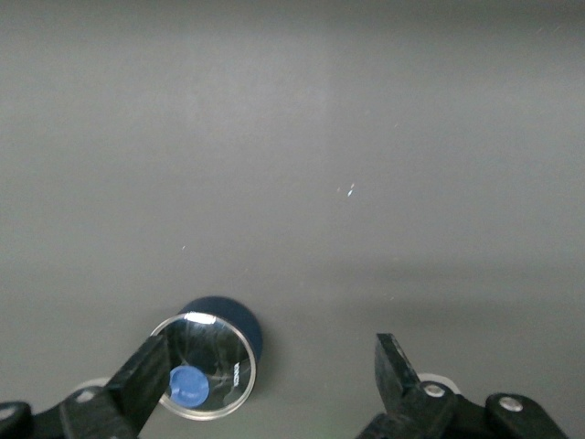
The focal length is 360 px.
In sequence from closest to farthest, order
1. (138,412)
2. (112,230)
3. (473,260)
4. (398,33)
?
(138,412) → (398,33) → (473,260) → (112,230)

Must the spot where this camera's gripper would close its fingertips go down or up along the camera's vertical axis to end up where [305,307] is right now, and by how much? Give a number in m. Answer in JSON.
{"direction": "down", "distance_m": 0.077}

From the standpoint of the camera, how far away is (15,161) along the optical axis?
585mm

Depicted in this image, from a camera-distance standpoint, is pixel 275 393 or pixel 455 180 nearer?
pixel 455 180

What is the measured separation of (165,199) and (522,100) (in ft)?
1.843

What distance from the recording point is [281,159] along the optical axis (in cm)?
55.0

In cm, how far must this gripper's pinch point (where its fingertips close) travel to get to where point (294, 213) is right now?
40.5

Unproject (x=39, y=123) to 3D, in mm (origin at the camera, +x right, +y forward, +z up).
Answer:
(-417, 572, 164)

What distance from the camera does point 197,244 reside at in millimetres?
582

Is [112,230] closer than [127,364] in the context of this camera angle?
No

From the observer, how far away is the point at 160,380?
0.141m

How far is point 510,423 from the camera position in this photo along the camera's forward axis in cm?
8.9

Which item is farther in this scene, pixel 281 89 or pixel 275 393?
pixel 275 393

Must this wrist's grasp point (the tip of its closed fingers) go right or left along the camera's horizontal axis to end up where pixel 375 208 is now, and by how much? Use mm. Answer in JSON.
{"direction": "right", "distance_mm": 134}

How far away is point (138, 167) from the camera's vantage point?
0.570m

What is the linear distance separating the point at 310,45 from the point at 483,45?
249 millimetres

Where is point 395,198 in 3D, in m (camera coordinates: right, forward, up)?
(0.154, 0.546, 0.039)

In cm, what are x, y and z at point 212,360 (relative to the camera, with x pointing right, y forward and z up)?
(-12.4, 52.6, -20.5)

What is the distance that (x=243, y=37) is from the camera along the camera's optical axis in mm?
528

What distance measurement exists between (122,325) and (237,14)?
0.543 meters

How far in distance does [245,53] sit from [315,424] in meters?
0.623

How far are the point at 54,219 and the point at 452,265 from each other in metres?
0.660

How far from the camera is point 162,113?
1.819 feet

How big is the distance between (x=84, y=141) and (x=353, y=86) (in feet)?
1.433

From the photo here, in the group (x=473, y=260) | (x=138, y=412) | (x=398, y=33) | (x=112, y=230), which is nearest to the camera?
(x=138, y=412)

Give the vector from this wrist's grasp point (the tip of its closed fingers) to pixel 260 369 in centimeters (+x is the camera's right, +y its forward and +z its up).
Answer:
(-4.9, 44.3, -19.0)

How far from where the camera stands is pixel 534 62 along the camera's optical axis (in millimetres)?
501
